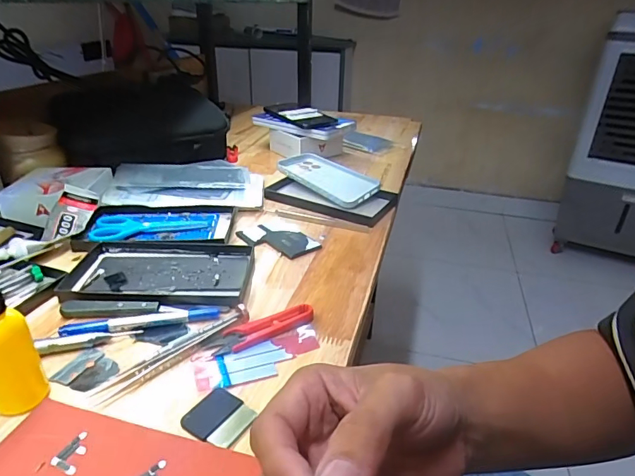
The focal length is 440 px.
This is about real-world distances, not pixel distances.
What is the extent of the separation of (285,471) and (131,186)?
518 millimetres

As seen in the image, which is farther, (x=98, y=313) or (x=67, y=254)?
(x=67, y=254)

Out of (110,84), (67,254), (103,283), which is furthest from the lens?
(110,84)

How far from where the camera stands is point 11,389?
304mm

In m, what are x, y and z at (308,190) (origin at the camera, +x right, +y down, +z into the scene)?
(-0.014, -0.068, 0.639)

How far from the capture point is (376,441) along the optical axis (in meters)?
0.173

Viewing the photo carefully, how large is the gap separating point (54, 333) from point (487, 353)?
1.374 meters

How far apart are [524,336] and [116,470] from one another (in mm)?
1567

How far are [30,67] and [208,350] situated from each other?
0.564 m

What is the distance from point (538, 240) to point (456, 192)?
16.16 inches

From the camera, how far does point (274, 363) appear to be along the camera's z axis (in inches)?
14.19

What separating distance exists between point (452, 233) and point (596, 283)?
1.822 feet

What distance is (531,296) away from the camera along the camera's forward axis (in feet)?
5.585

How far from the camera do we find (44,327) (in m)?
0.391

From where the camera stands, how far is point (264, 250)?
0.518 metres

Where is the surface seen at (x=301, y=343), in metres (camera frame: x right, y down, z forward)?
(-0.014, 0.090, 0.381)

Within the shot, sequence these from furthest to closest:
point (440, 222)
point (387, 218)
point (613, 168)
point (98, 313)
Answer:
point (440, 222), point (613, 168), point (387, 218), point (98, 313)

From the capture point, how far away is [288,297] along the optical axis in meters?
0.450

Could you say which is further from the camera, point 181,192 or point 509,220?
point 509,220

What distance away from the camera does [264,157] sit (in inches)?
31.61

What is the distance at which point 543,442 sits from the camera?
0.918ft

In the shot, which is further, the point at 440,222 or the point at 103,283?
the point at 440,222

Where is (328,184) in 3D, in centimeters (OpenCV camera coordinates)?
(1.5, -7.8, 64.1)
